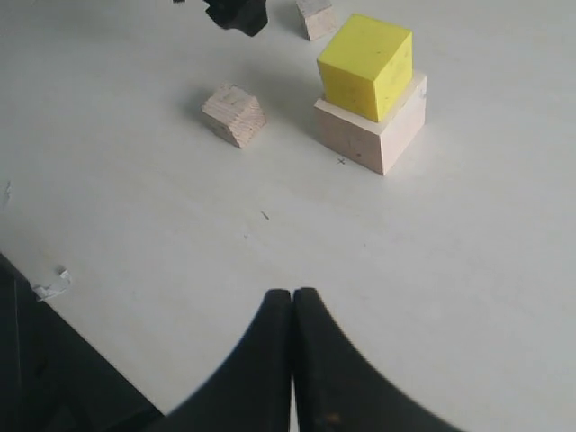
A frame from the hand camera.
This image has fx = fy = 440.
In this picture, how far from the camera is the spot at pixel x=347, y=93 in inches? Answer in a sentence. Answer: The camera is 16.0 inches from the spot at pixel x=347, y=93.
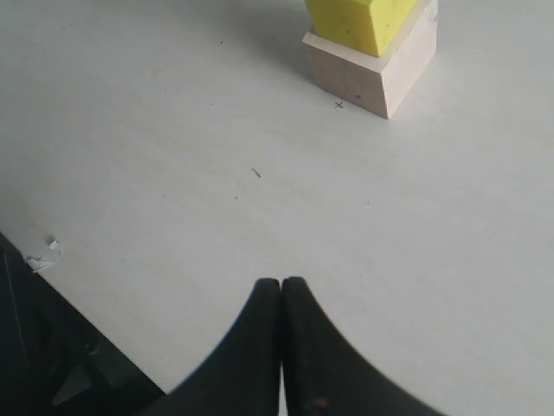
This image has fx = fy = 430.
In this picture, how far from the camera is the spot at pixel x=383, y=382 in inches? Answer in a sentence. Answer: The camera is 2.8 inches from the spot at pixel x=383, y=382.
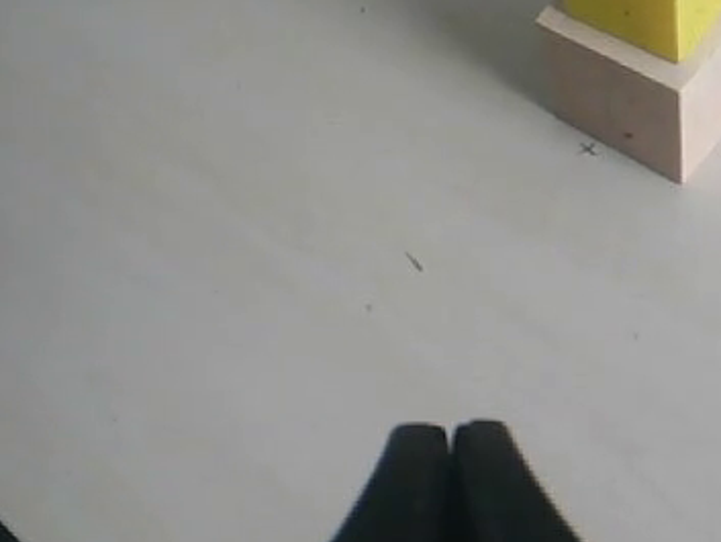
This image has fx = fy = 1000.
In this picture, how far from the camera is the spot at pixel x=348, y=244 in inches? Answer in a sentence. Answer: The camera is 20.5 inches from the spot at pixel x=348, y=244.
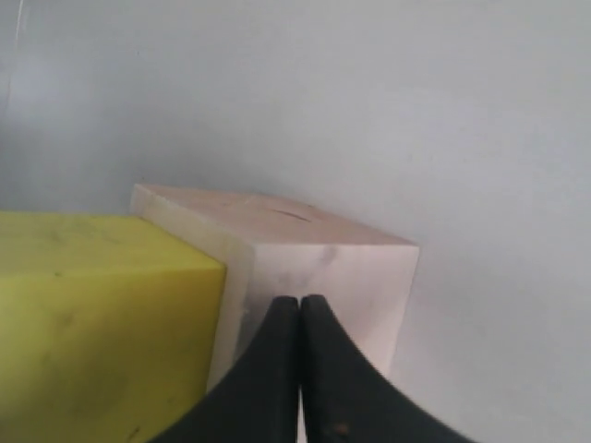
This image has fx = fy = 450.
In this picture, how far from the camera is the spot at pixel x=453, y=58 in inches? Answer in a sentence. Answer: The camera is 6.6 inches from the spot at pixel x=453, y=58.
